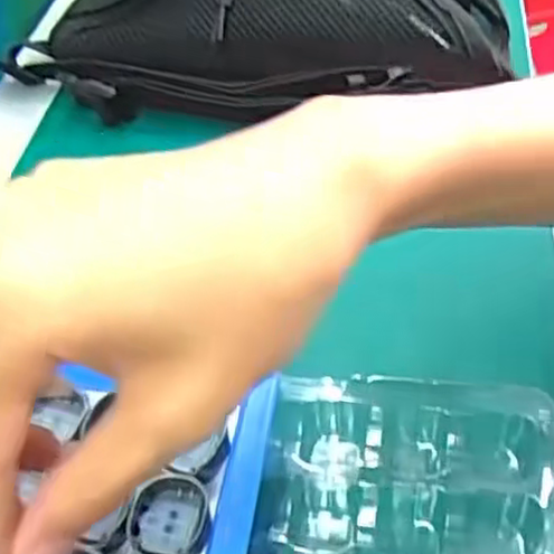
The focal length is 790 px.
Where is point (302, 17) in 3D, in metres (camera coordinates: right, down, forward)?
(0.015, -0.154, 0.461)

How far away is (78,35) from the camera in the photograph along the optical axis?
49.7cm

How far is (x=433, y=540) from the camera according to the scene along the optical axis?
11.79 inches

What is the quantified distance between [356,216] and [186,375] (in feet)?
0.184

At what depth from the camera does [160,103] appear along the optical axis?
46.1cm

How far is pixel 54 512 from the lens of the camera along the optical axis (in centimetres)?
20.5

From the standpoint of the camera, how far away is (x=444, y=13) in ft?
1.432

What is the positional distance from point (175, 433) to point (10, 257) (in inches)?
2.21

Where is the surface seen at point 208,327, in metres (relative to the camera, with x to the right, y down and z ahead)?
(-0.015, 0.011, 0.184)

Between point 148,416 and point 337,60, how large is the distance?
311 mm

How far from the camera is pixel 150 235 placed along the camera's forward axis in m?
0.175

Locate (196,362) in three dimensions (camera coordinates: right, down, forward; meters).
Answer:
(-0.018, 0.020, 0.187)

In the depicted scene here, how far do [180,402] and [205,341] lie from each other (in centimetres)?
1.6

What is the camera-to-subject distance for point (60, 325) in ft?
0.573

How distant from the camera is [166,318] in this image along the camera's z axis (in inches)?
7.12

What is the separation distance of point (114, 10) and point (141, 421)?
0.372m

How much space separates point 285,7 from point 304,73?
0.152 feet

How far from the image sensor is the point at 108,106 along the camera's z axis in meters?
0.463
